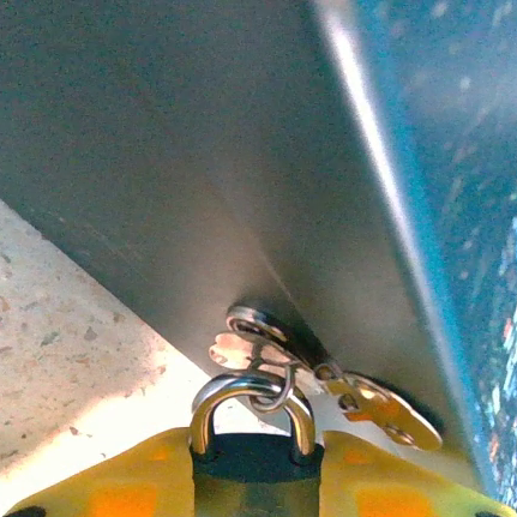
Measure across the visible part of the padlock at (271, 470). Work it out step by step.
Physical size ~ 2.1 cm
Edges: (193, 470), (319, 470)
Size in pixels = 319 - 193 = 126 px
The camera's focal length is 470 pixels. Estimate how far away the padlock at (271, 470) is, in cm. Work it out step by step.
Distance = focal length * physical size / size in pixels = 470 * 2.1 / 126 = 7.8 cm
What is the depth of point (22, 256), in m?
0.09
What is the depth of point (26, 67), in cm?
4.4
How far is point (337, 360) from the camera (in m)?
0.07
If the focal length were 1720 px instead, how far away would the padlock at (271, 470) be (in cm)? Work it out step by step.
Distance = focal length * physical size / size in pixels = 1720 * 2.1 / 126 = 28.7 cm
